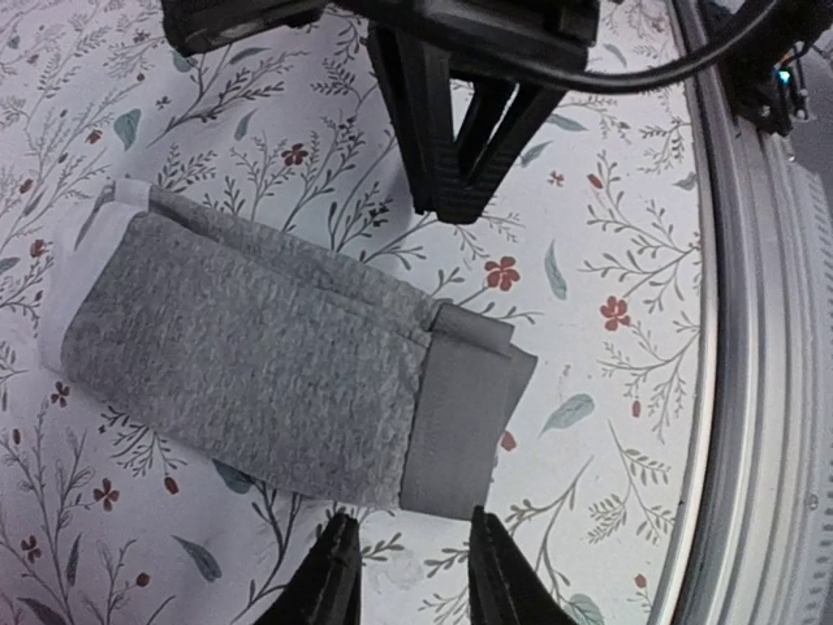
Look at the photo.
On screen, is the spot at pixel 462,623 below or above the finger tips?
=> below
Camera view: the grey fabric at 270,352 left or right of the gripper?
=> left
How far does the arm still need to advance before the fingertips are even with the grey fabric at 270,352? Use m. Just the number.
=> 0.076
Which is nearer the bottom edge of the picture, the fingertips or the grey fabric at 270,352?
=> the fingertips
